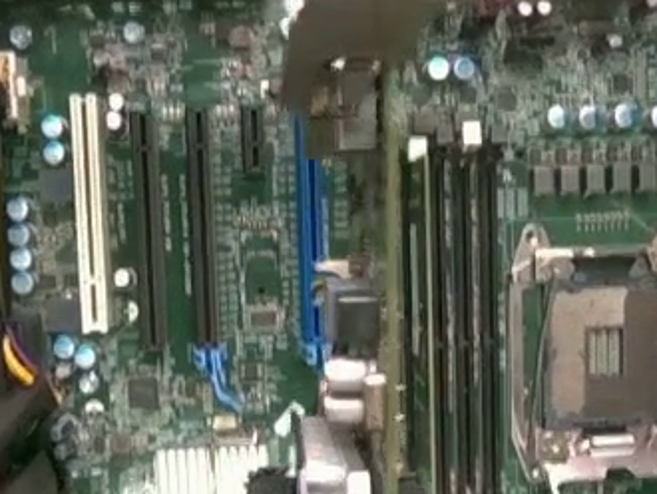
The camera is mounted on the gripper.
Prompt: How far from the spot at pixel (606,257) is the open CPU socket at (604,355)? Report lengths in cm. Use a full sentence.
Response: Measured in 3D, the distance from the open CPU socket at (604,355) to the spot at pixel (606,257) is 3.9 cm.

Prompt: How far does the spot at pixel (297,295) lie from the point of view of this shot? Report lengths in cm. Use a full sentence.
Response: Measured from the camera, the spot at pixel (297,295) is 30.2 cm away.

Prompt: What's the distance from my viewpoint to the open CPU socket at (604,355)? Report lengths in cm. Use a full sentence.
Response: Relative to the camera, the open CPU socket at (604,355) sits at a depth of 31.6 cm.

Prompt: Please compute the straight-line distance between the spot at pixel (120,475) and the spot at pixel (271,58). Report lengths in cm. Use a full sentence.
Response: A straight line from the spot at pixel (120,475) to the spot at pixel (271,58) would be 17.0 cm long.

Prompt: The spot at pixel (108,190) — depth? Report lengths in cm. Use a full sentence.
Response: The z-distance from the camera to the spot at pixel (108,190) is 29.2 cm.

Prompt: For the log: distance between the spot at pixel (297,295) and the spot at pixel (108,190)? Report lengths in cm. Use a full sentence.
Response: Measured point to point, the spot at pixel (297,295) and the spot at pixel (108,190) are 8.2 cm apart.

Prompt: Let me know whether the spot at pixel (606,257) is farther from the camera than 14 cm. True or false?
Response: true

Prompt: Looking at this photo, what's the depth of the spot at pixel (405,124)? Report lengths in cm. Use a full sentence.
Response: The spot at pixel (405,124) has a depth from the camera of 30.3 cm.

